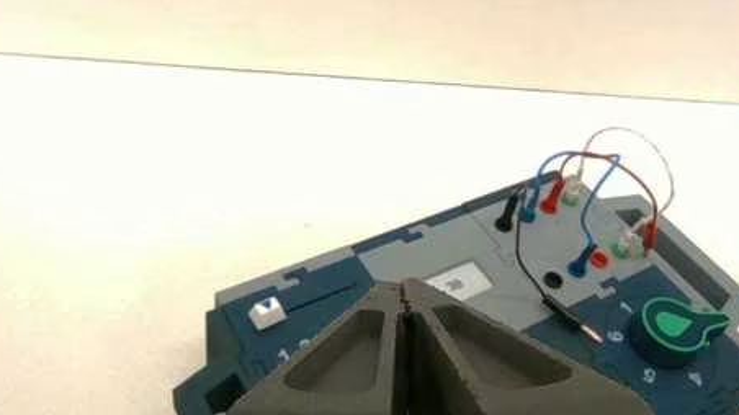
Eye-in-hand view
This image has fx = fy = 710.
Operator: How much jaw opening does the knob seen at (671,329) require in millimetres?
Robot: ~49 mm
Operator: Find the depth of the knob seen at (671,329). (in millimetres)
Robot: ~445 mm
